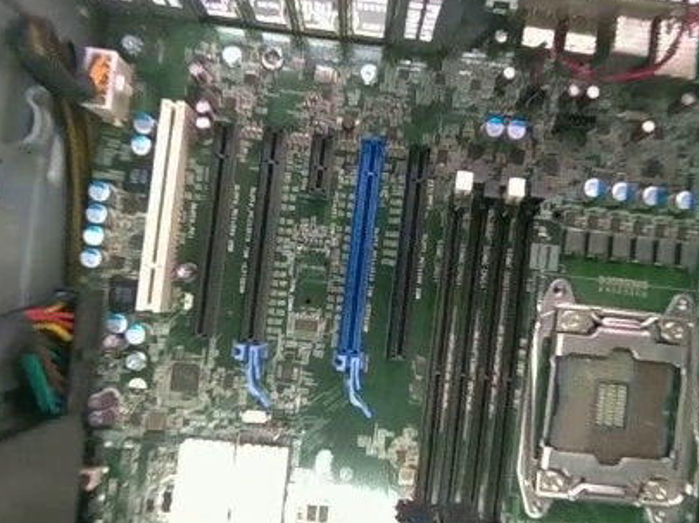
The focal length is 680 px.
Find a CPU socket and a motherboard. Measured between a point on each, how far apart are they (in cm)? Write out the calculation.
CPU socket: pixel (610, 435), depth: about 29.4 cm
Motherboard: pixel (487, 280), depth: about 29.2 cm
Offset in the image plane: about 8.6 cm
Depth offset = 29.4 - 29.2 = 0.2 cm
Total distance = sqrt(offset in the image plane^2 + depth offset^2) = sqrt(8.6^2 + 0.2^2) = 8.6 cm
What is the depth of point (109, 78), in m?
0.261
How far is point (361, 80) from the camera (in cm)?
29.2
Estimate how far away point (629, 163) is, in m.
0.299
